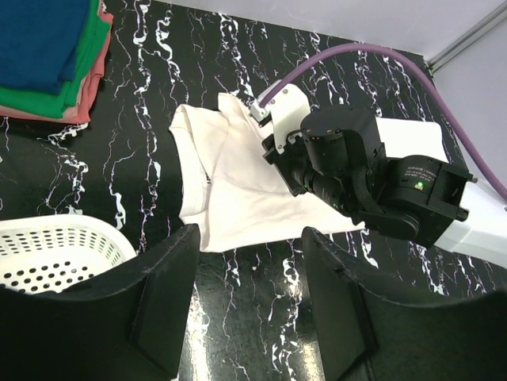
- If this photo were mirrored left to right, would the part of the basket near 50,253 end up on the left half?
= no
- If you faced the camera, which of your ears, left or right, would be nearer to the basket near 50,253?
= right
